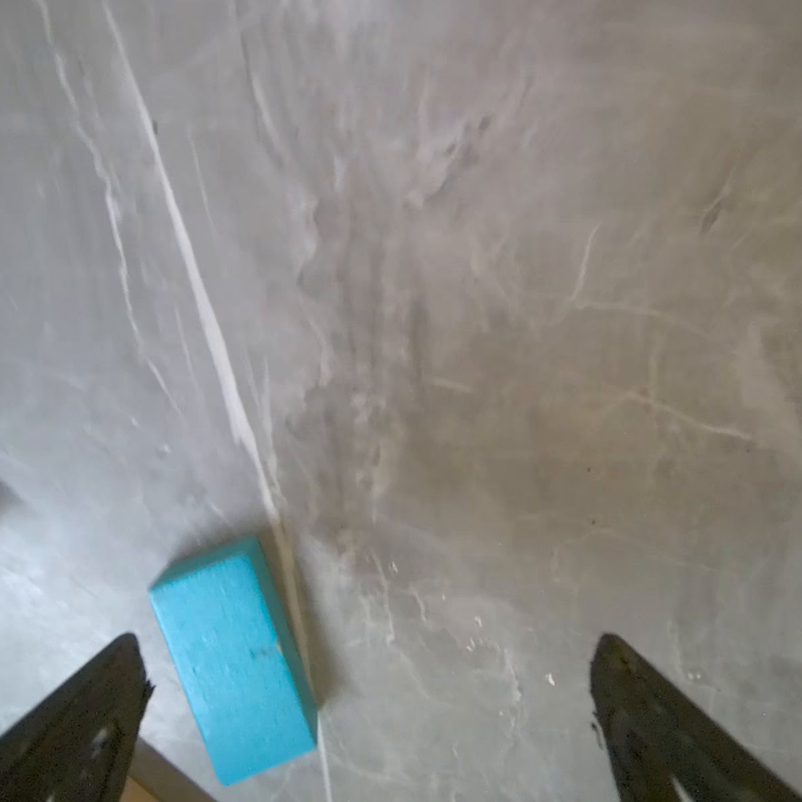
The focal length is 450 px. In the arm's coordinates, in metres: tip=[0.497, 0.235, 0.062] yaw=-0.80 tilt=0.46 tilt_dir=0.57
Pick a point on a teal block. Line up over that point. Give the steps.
Teal block: pixel (236, 660)
Where the gripper would land: (336, 563)
Error right in the picture ~ -0.030 m
Error up in the picture ~ -0.020 m
Picture right, in the arm's axes = (cos(yaw), sin(yaw)) = (cos(-0.80), sin(-0.80)) = (0.697, -0.717)
Picture up, in the arm's axes = (-sin(yaw), cos(yaw)) = (0.717, 0.697)
Move = error right * picture right + error up * picture up = -0.030 * (0.697, -0.717) + (-0.020) * (0.717, 0.697) = (-0.035, 0.008) m
Goal = tip + move = (0.497, 0.235) + (-0.035, 0.008) = (0.462, 0.243) m
Distance to move = sqrt((-0.035)**2 + 0.008**2) = 0.036 m
Already lined up (within 0.02 m)? 0.036 >= 0.02, so no
